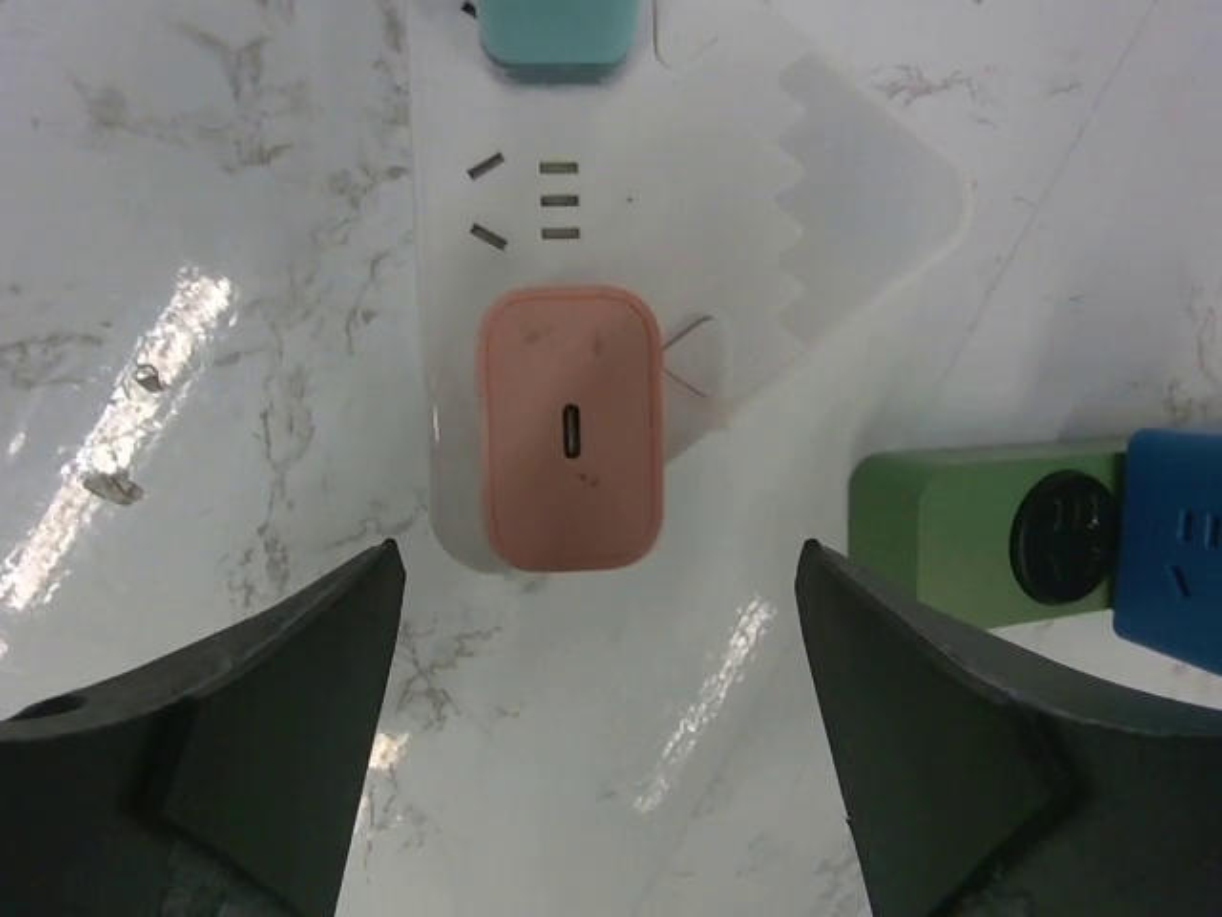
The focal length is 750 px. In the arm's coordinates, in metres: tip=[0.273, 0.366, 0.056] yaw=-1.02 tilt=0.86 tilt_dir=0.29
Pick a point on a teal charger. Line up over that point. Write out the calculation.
Teal charger: pixel (541, 39)
Spot straight below the gripper: (553, 535)
Error right in the image: about -0.004 m
Error up in the image: about 0.115 m
Image right, in the arm's axes = (cos(yaw), sin(yaw)) = (cos(-1.02), sin(-1.02)) = (0.523, -0.852)
Image up, in the arm's axes = (-sin(yaw), cos(yaw)) = (0.852, 0.523)
Move = error right * image right + error up * image up = -0.004 * (0.523, -0.852) + 0.115 * (0.852, 0.523) = (0.096, 0.064) m
Goal = tip + move = (0.273, 0.366) + (0.096, 0.064) = (0.369, 0.430) m
Length of the move = sqrt(0.096^2 + 0.064^2) = 0.115 m
Lined up before moving (within 0.02 m)? 0.115 >= 0.02, so no
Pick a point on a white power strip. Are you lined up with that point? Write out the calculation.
White power strip: pixel (669, 182)
Spot straight below the gripper: (553, 535)
Error right in the image: about 0.030 m
Error up in the image: about 0.089 m
Image right, in the arm's axes = (cos(yaw), sin(yaw)) = (cos(-1.02), sin(-1.02)) = (0.523, -0.852)
Image up, in the arm's axes = (-sin(yaw), cos(yaw)) = (0.852, 0.523)
Move = error right * image right + error up * image up = 0.030 * (0.523, -0.852) + 0.089 * (0.852, 0.523) = (0.092, 0.021) m
Goal = tip + move = (0.273, 0.366) + (0.092, 0.021) = (0.365, 0.387) m
Length of the move = sqrt(0.092^2 + 0.021^2) = 0.094 m
Lined up (within 0.02 m)? 0.094 >= 0.02, so no
